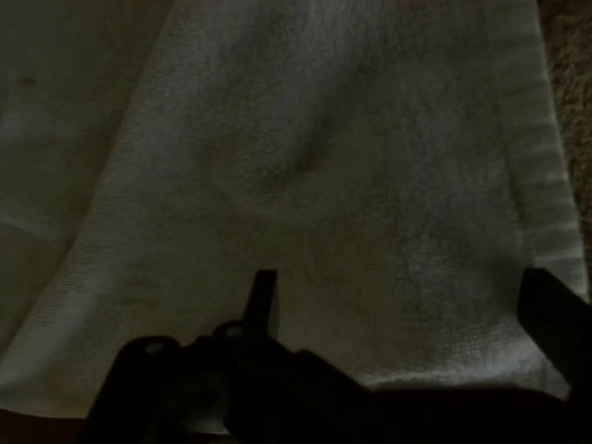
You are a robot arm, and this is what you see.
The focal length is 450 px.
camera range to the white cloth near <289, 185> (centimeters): 20.2
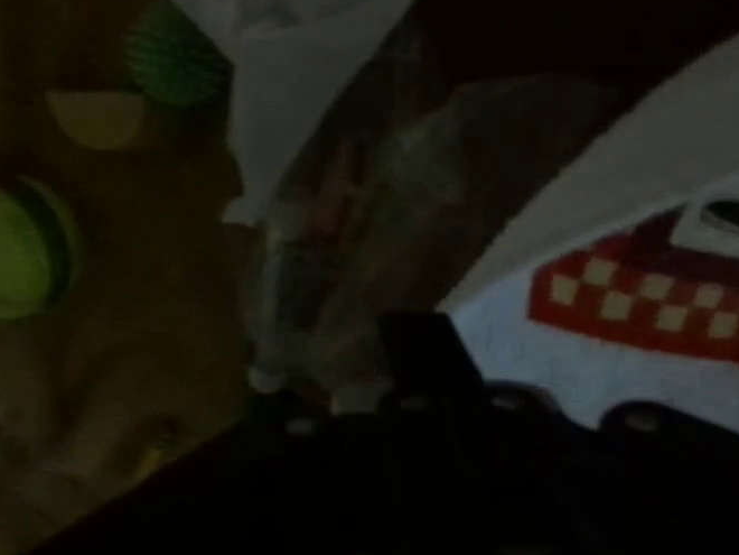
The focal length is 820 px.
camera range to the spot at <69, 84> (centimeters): 33.6
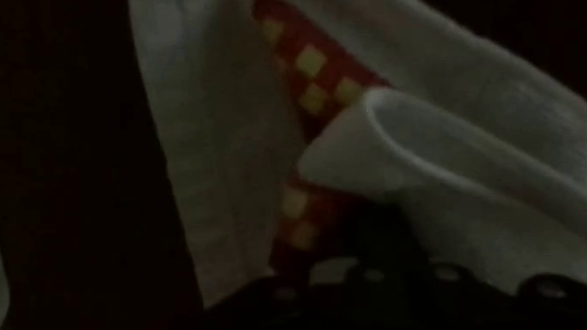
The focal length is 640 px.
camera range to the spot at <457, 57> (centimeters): 15.4
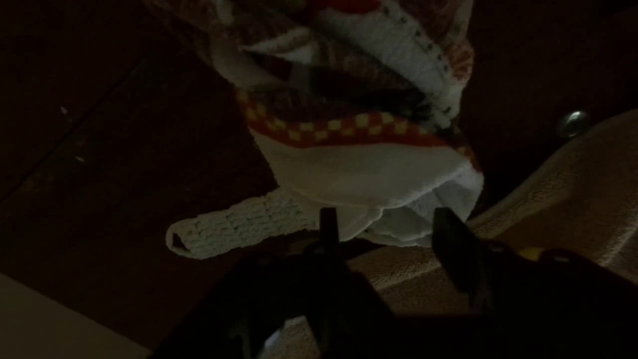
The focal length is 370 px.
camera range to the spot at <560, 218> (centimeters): 26.5
